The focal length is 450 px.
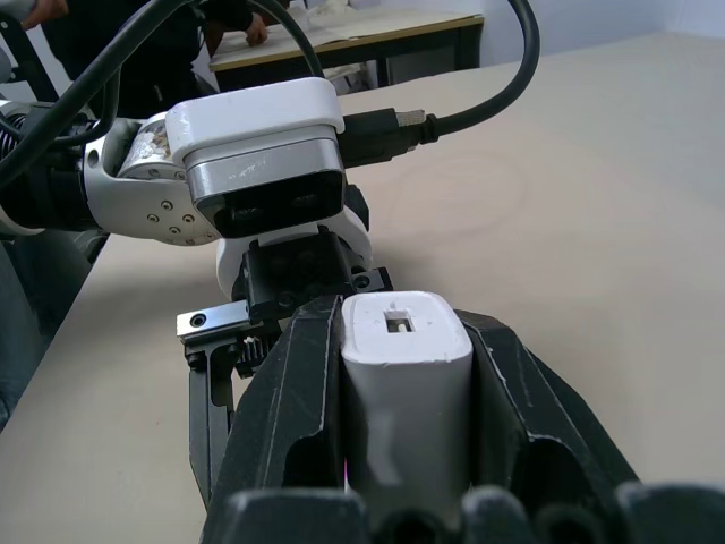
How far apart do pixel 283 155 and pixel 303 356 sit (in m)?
0.060

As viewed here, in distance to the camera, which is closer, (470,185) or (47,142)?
(47,142)

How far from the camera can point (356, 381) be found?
0.071 metres

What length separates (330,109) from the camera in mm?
116

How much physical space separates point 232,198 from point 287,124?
23 mm

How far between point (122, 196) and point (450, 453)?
0.202 metres

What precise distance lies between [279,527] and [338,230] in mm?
137

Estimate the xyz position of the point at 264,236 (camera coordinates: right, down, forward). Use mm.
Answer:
(-32, -12, 156)

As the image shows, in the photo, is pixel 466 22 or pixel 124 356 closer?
pixel 124 356

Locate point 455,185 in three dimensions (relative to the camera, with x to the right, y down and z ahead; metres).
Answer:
(0.074, -0.064, 0.332)

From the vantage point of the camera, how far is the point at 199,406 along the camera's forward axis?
138 mm

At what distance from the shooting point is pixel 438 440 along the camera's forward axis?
72mm

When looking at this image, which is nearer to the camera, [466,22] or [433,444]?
[433,444]

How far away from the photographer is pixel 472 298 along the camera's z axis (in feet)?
0.727

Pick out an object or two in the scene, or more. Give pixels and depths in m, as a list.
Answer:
- white charger (406, 375): 0.069 m

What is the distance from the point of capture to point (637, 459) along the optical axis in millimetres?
144

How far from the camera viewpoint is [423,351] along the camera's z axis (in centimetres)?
7.1

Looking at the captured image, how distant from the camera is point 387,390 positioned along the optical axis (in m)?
0.070
